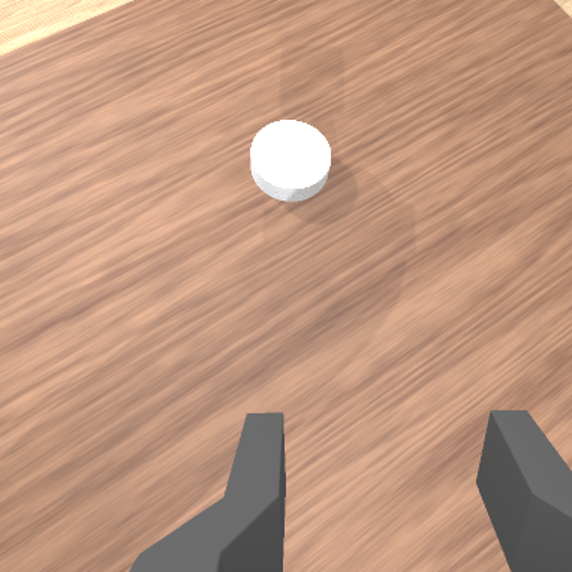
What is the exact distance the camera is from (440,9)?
18.93 inches

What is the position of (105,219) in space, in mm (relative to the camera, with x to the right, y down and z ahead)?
(-128, -46, 380)

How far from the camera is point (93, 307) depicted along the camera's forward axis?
35.4 cm

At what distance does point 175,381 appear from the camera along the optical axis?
33.8cm

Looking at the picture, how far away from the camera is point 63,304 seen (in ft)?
1.161

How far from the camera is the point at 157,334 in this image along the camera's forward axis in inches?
13.77

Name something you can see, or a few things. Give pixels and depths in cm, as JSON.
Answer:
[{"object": "cap", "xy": [289, 160], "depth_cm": 38.9}]

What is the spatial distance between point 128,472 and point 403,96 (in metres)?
0.357

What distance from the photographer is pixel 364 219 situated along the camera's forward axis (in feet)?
1.292

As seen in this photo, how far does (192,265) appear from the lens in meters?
0.371

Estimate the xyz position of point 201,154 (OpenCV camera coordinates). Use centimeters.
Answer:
(-6.4, -9.8, 40.6)

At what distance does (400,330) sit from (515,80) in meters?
0.257

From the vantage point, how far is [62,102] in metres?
0.415

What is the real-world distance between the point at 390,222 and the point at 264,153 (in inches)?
4.19

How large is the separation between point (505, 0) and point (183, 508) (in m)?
0.510
